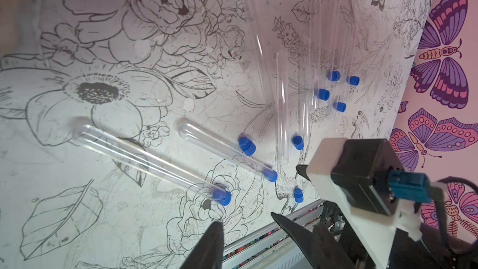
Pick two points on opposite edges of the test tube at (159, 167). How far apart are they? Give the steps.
Physical size ≈ 15.5 cm
Endpoints: (75, 130), (230, 198)
Size in the image = √((230 − 75)² + (198 − 130)²) = 169 px
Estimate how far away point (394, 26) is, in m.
0.483
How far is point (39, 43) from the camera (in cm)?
12.3
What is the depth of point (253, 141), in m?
0.266
